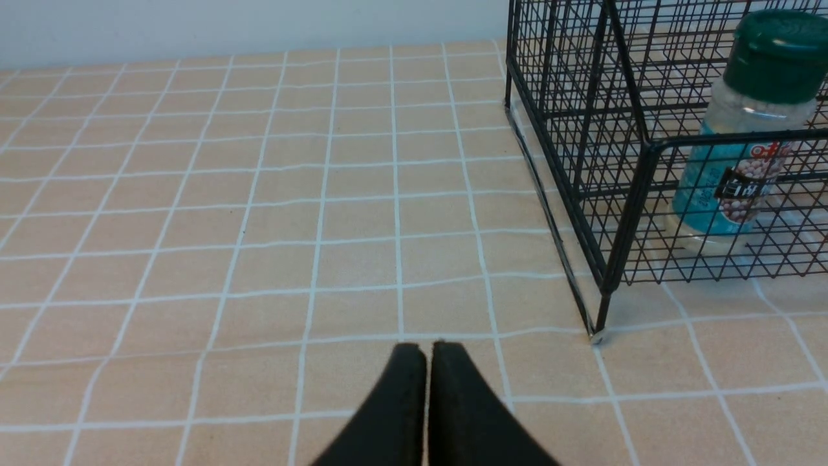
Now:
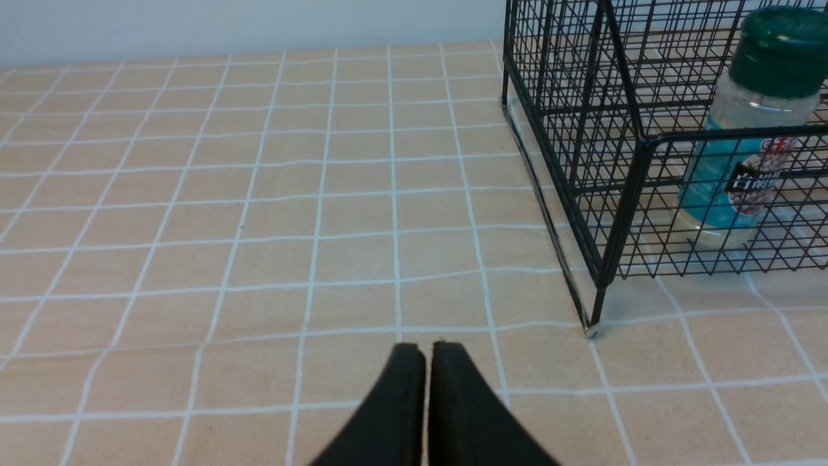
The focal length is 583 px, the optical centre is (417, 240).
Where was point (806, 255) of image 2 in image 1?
[814, 260]
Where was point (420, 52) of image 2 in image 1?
[423, 53]
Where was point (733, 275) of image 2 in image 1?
[740, 281]
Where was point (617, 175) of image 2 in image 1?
[622, 179]
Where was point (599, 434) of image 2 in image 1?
[605, 443]
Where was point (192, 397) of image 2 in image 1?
[193, 406]
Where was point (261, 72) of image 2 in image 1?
[263, 75]
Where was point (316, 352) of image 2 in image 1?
[318, 359]
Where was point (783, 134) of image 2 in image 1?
[788, 139]
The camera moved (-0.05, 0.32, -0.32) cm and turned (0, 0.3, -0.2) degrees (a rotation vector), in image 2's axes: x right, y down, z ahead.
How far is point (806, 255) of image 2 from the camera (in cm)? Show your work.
In image 1: (814, 260)
Lens distortion: small
Corrected for the turn = (814, 260) rotated by (0, -0.3, 0.2) degrees = (809, 261)
Parallax in y = 261 - 255 = 6 px, too small to triangulate
Estimated depth: about 32.0 cm
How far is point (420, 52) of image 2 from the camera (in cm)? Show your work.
In image 1: (423, 53)
Lens distortion: small
Corrected for the turn = (423, 53) rotated by (0, -0.3, 0.2) degrees = (421, 53)
Parallax in x = 421 - 420 = 1 px, too small to triangulate
Estimated depth: about 53.6 cm
